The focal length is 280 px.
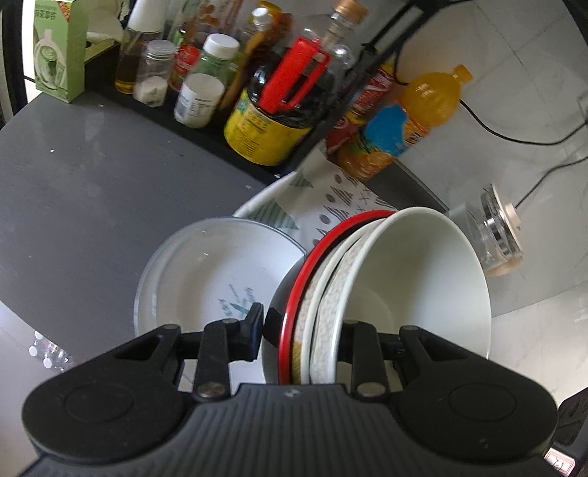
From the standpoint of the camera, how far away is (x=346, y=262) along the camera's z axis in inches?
4.23

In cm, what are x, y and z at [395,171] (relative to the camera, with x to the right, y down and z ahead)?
(21.2, -14.8, 51.4)

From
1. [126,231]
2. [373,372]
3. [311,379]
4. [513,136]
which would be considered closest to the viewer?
[373,372]

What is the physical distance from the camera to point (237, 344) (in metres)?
0.098

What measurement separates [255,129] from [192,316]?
0.217 metres

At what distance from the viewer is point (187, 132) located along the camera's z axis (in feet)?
1.060

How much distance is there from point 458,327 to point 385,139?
0.323 metres

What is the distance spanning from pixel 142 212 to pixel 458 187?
1.966ft

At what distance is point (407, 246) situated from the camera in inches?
6.69

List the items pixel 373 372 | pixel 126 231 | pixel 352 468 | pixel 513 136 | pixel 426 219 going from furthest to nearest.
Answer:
pixel 513 136 → pixel 126 231 → pixel 426 219 → pixel 373 372 → pixel 352 468

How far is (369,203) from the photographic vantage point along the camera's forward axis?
1.545ft

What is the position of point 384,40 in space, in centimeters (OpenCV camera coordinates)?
(14.5, -31.7, 31.9)

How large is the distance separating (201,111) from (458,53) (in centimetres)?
40.9

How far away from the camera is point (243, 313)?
262mm

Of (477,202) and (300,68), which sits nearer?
(300,68)

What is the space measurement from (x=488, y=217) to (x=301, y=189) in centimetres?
33.7

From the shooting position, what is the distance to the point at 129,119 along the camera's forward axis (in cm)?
29.8

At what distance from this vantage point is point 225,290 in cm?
26.2

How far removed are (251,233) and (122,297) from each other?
0.496 ft

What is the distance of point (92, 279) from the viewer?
0.711 ft

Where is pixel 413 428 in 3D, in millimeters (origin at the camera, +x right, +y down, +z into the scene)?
(26, 39, 44)

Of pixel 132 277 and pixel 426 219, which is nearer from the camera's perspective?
pixel 426 219
